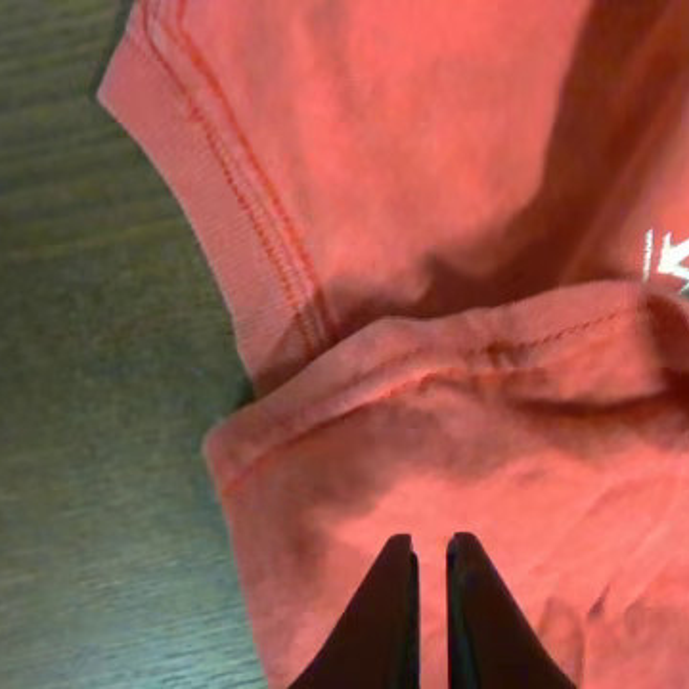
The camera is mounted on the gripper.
<question>Which way should you move, and how far in each direction, so you point directly at the orange-red T-shirt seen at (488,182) in millimetres?</question>
<answer>Right 12 mm; up 44 mm.</answer>
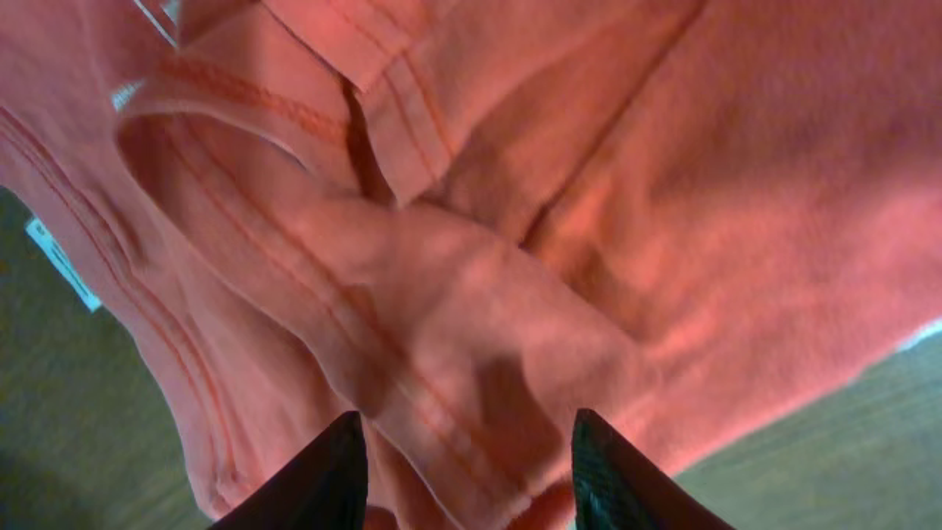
<question>Which way should you move, and how far in each direction, so you point directly at the white tag seen at (37,230) in millimetres?</question>
<answer>Left 141 mm; up 15 mm.</answer>
